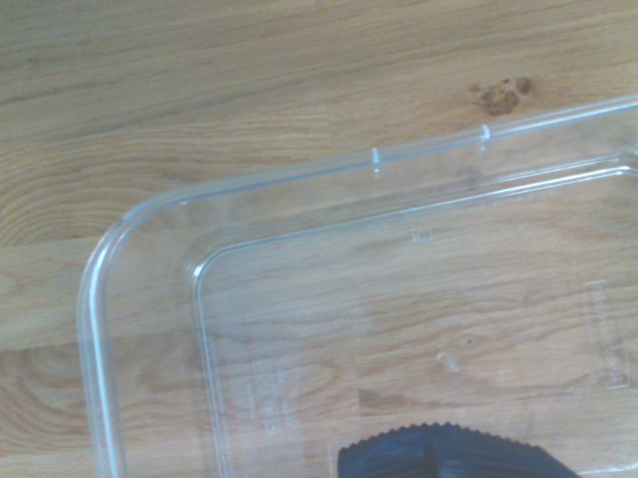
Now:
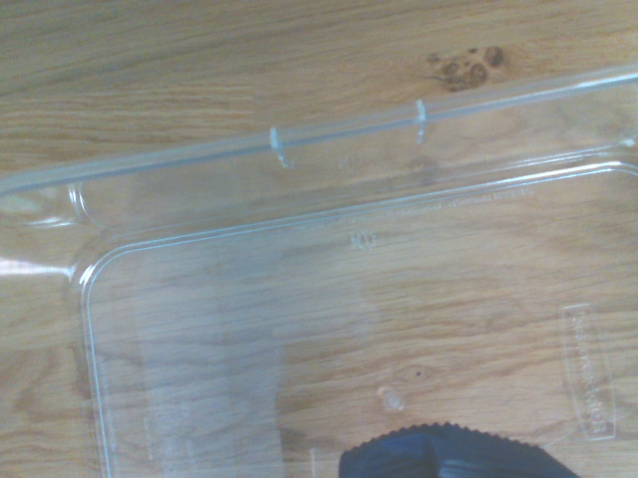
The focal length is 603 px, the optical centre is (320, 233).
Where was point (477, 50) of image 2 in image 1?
[509, 80]
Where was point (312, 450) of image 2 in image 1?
[385, 406]
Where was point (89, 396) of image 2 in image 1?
[201, 369]
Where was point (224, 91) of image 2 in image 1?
[304, 118]
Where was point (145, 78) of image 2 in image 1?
[238, 109]
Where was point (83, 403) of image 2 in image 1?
[196, 375]
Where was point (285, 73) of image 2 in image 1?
[353, 102]
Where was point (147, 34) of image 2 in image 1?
[239, 74]
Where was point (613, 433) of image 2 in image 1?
[627, 382]
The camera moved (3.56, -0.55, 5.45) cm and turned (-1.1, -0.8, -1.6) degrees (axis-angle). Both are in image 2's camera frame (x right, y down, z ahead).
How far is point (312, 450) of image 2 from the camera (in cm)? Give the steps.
Same point in image 1: (385, 406)
Lens distortion: small
Without the rotation = (385, 406) rotated by (1.1, 0.8, 1.6) degrees = (388, 396)
Disparity in x = 388 - 312 = 76 px
Pixels from centre = 388 - 320 = 68 px
Depth = (focal length * move right - pixels from centre * move ahead) / disparity = (603 * 3.56 - 68 * 5.45) / 76 = (2146.68 - 370.6) / 76 = 1776.08 / 76 = 23.4 cm
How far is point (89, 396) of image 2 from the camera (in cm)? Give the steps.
Same point in image 1: (201, 369)
Lens distortion: small
Without the rotation = (201, 369) rotated by (1.1, 0.8, 1.6) degrees = (207, 353)
Disparity in x = 207 - 89 = 118 px
Pixels from centre = 207 - 320 = -113 px
Depth = (focal length * move right - pixels from centre * move ahead) / disparity = (603 * 3.56 - (-113) * 5.45) / 118 = (2146.68 - (-615.85)) / 118 = 2762.53 / 118 = 23.4 cm
